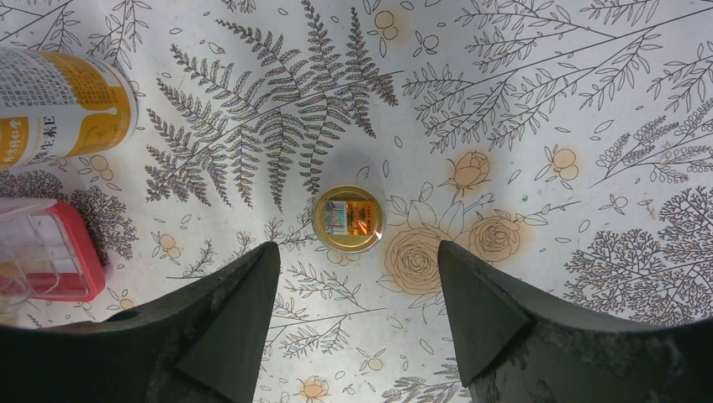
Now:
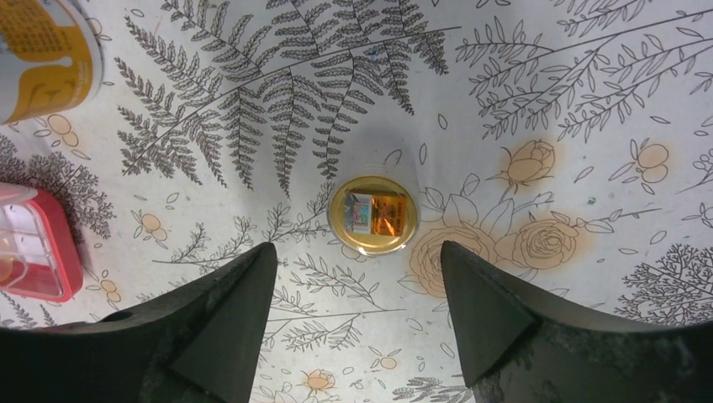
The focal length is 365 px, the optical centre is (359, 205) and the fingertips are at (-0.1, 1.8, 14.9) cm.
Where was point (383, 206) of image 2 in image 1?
[355, 210]
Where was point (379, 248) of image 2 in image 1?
[356, 247]
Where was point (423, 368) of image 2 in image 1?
[407, 368]
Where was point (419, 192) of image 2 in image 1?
[386, 200]
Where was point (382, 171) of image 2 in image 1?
[355, 184]
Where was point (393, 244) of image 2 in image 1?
[366, 243]
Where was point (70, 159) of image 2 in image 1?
[104, 191]
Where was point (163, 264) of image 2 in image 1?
[176, 279]
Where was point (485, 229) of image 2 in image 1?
[443, 228]
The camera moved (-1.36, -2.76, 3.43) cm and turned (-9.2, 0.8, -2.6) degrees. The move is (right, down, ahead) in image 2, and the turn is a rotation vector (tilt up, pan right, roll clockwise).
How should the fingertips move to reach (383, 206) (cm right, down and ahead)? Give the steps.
Match in image 1: (355, 210)
Lens distortion: small
Corrected for the turn = (355, 210) rotated by (9.2, -0.8, 2.6) degrees = (351, 151)
Disparity in y = 151 - 206 = -55 px
Pixels from centre = 151 - 205 = -54 px
Depth = (focal length * move down - pixels from centre * move ahead) / disparity = (365 * (-2.76) - (-54) * 3.43) / (-55) = (-1007.4 - (-185.22)) / (-55) = -822.18 / (-55) = 14.9 cm
Right of the camera = (x - centre x) * depth / focal length = (383 - 359) * 14.9 / 365 = 1.0 cm
Down from the camera = (y - centre y) * depth / focal length = (206 - 205) * 14.9 / 365 = 0.0 cm
From the fingertips = (right, down, depth) - fingertips = (1.0, 0.0, 14.9) - (-0.1, 1.8, 14.9) = (1.1, -1.8, 0.0) cm
Between the fingers? maybe
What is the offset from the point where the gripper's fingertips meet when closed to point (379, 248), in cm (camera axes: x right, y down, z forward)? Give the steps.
Match in image 1: (356, 247)
Lens distortion: small
Corrected for the turn = (356, 247) rotated by (9.2, -0.8, 2.6) degrees = (350, 188)
Disparity in y = 188 - 248 = -60 px
Pixels from centre = 188 - 205 = -17 px
Depth = (focal length * move down - pixels from centre * move ahead) / disparity = (365 * (-2.76) - (-17) * 3.43) / (-60) = (-1007.4 - (-58.31)) / (-60) = -949.09 / (-60) = 15.8 cm
Right of the camera = (x - centre x) * depth / focal length = (379 - 359) * 15.8 / 365 = 0.9 cm
Down from the camera = (y - centre y) * depth / focal length = (248 - 205) * 15.8 / 365 = 1.9 cm
From the fingertips = (right, down, depth) - fingertips = (0.9, 1.9, 15.8) - (-0.1, 1.8, 14.9) = (1.0, 0.1, 0.9) cm
Between the fingers? maybe
